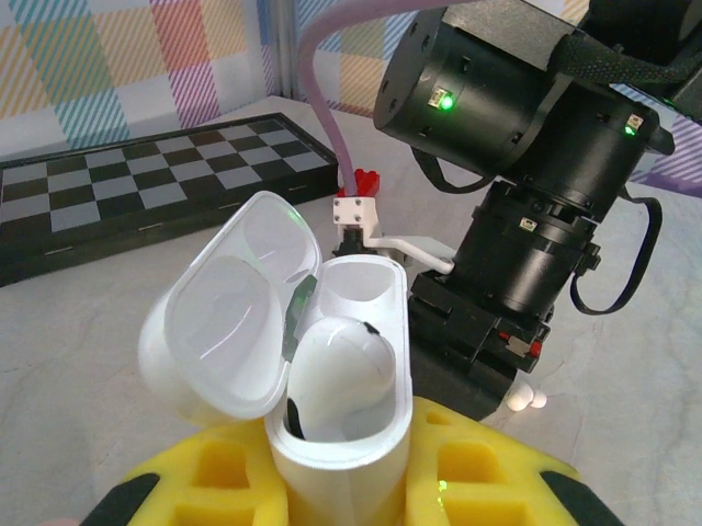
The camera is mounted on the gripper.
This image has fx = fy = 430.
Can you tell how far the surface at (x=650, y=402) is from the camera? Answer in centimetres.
29.6 cm

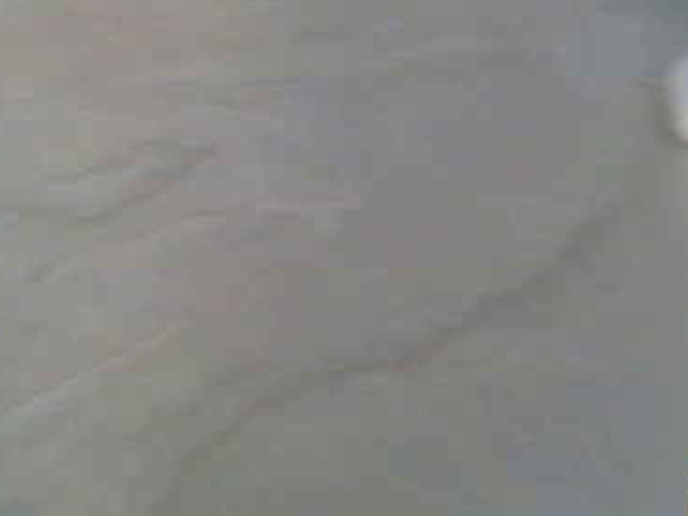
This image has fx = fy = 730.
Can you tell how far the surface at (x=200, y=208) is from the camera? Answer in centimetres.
27.9 cm

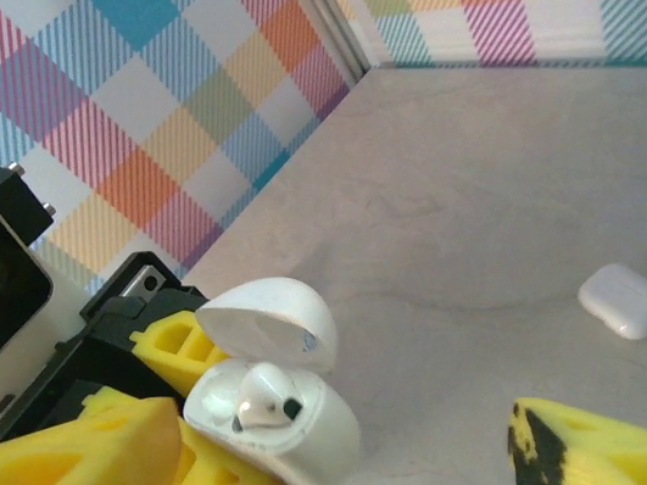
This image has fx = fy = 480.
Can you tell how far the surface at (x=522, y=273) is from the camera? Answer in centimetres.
42.2 cm

